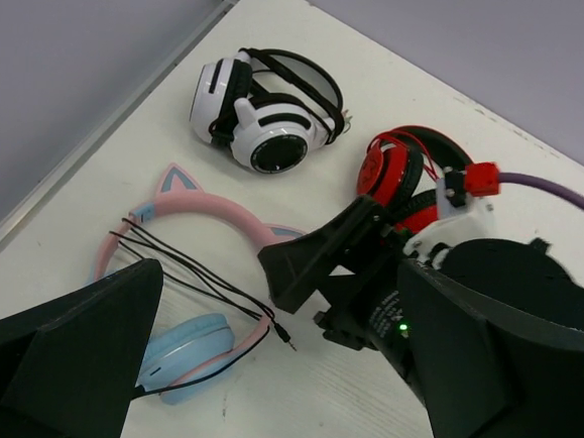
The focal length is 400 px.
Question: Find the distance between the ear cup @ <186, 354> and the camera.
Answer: 309 mm

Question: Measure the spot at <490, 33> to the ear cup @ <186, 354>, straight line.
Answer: 578 mm

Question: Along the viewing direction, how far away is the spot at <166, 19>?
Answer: 525 mm

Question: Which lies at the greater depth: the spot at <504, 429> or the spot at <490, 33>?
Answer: the spot at <490, 33>

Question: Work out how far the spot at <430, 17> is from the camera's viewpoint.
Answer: 577 mm

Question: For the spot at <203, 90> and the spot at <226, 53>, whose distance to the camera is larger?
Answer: the spot at <226, 53>

